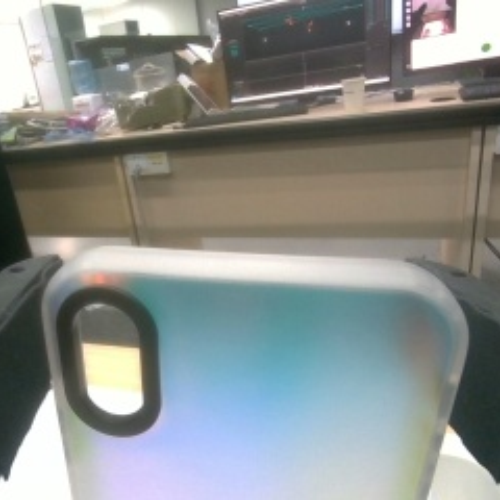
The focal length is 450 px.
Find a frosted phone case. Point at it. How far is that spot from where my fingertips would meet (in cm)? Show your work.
Where the fingertips would meet: pixel (223, 277), depth ≈ 11.2 cm
Frosted phone case: pixel (305, 348), depth ≈ 7.7 cm
Ahead = object depth - fingertip depth = 7.7 - 11.2 = -3.5 cm
Right of the fingertips ≈ 1.1 cm
Down from the fingertips ≈ 1.0 cm
Straight-line distance = √(ahead² + right² + down²) = √((-3.5)² + 1.1² + 1.0²) = 3.8 cm
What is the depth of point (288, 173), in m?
1.558
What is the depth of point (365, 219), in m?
1.540
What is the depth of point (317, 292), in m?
0.074
